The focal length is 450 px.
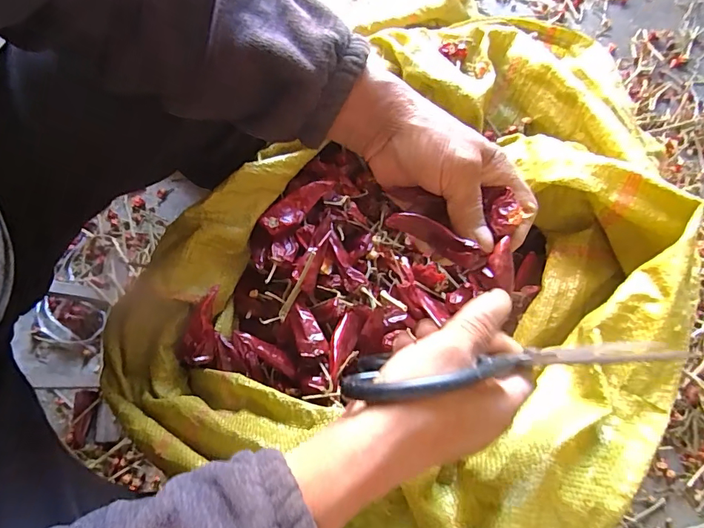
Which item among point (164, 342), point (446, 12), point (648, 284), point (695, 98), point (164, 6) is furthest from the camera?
point (695, 98)

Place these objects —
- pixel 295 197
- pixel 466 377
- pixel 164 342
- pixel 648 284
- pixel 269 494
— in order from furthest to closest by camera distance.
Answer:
pixel 295 197, pixel 164 342, pixel 648 284, pixel 466 377, pixel 269 494

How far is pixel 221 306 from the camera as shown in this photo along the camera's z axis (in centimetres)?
47.1

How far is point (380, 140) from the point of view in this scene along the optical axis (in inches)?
12.80

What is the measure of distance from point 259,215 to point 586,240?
33.2cm

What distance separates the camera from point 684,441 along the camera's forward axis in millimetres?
712

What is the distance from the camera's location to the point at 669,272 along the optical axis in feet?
1.10

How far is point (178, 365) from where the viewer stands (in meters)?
0.46

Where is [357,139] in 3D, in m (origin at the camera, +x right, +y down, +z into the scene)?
(0.004, -0.090, 0.337)

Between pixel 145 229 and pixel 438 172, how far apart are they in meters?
0.65

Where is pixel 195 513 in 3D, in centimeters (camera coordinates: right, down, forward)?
(-6.9, 11.0, 18.9)

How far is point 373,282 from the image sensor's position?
1.709 ft

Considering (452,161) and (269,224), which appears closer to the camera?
(452,161)

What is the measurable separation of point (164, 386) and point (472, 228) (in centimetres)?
33.5

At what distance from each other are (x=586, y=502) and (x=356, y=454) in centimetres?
18.4

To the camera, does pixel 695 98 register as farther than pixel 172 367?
Yes

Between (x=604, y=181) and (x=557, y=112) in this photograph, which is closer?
(x=604, y=181)

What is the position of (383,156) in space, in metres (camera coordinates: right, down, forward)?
(0.022, -0.077, 0.333)

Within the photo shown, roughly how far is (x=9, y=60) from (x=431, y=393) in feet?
1.27

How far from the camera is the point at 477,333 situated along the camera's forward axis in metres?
0.26

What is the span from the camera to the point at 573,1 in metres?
1.07

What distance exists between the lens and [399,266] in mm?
512

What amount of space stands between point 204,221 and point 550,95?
39.5 cm
